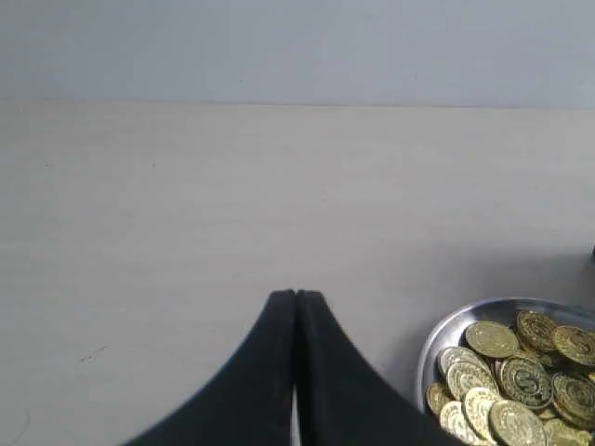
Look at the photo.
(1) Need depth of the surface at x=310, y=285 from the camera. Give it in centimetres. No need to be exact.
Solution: That's 37 centimetres.
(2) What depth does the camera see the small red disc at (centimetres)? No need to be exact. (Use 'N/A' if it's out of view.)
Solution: N/A
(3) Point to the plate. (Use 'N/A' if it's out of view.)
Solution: x=448, y=331
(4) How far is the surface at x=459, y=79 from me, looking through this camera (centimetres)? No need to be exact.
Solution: 68 centimetres or so.
